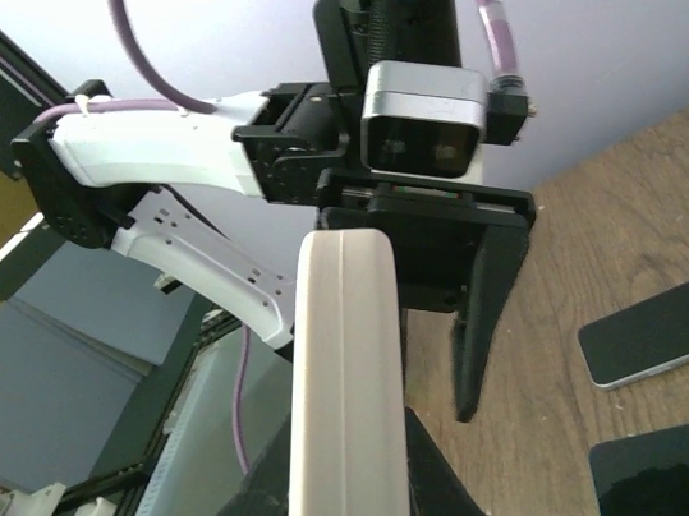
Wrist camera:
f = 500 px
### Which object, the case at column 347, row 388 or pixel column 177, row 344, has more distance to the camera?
Pixel column 177, row 344 is deeper.

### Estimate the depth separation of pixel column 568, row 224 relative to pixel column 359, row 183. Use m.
0.342 m.

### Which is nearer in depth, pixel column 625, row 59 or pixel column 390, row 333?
Pixel column 390, row 333 is closest.

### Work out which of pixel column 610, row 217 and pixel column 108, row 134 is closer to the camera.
Pixel column 108, row 134, by the look of it.

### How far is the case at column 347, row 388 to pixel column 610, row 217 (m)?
About 0.570 m.

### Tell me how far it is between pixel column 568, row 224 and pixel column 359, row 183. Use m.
Around 0.427 m, point to point.

